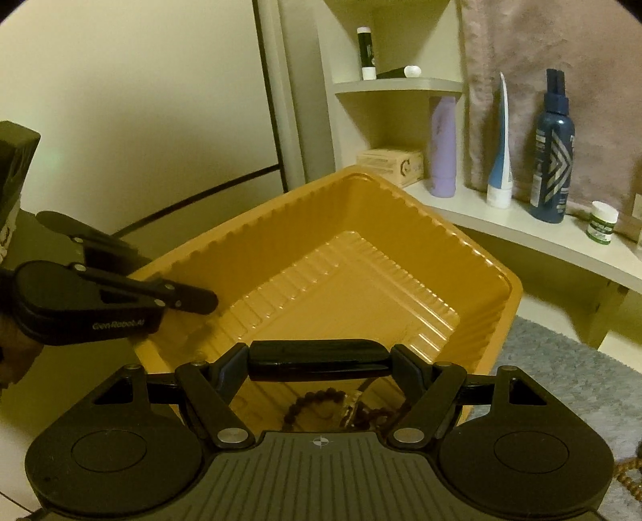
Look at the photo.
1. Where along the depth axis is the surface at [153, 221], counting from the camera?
It's 14.7 inches away.
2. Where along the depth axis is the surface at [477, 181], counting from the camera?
It's 11.5 inches away.
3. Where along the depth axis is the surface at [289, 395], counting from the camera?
It's 7.9 inches away.
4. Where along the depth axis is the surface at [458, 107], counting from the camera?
It's 10.8 inches away.
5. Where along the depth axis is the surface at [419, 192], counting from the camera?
It's 12.3 inches away.
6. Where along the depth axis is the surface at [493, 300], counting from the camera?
It's 9.4 inches away.
